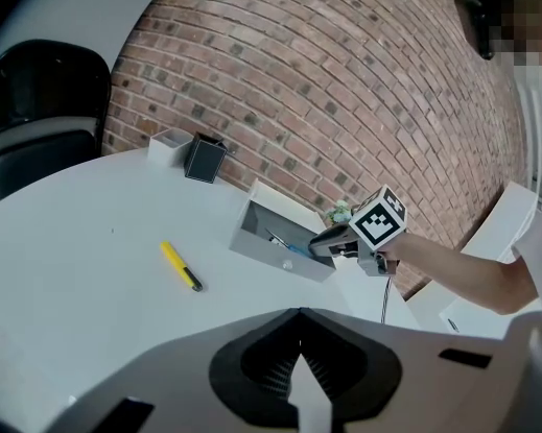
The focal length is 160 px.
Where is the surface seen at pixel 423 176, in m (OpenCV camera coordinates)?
(0.680, -0.198, 0.514)

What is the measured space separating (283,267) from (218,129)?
1.585ft

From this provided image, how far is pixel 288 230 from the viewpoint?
0.437 meters

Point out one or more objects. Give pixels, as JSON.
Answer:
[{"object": "white desk", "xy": [74, 272]}]

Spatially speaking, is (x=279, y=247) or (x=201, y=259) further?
(x=279, y=247)

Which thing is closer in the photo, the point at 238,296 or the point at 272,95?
the point at 238,296

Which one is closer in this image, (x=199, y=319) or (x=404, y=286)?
(x=199, y=319)

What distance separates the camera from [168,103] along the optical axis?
453 mm

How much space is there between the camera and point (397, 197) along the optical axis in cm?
22.1

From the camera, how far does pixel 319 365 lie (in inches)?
2.76

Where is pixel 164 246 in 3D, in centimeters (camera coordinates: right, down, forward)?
(-16.7, 4.4, 22.5)

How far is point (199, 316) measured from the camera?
17.3 cm

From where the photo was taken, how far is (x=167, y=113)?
467mm

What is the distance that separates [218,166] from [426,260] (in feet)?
1.795

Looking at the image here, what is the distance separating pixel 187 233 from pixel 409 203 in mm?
865

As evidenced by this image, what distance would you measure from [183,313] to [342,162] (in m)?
0.607

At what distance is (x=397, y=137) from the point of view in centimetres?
46.1

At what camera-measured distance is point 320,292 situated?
32.5 centimetres
